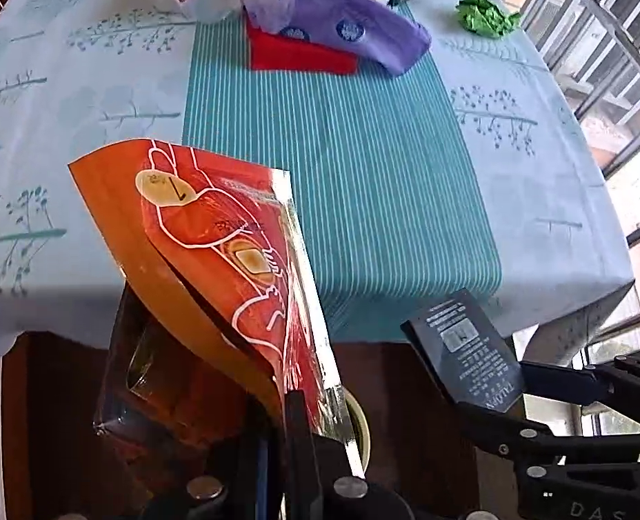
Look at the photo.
[request] Next, the distance between the orange-red foil snack bag near (213, 259) and the green wrapper near (482, 11). Tell me briefly.
[reply] About 44.7 centimetres.
[request] Depth of the point at (47, 385) minus depth of the orange-red foil snack bag near (213, 259)? Tell me briefly.
[reply] My estimate is 61.9 centimetres.
[request] Find how much deeper the green wrapper near (482, 11) is than the table near (337, 176) in this image. Tell me briefly.
[reply] My estimate is 10.3 centimetres.
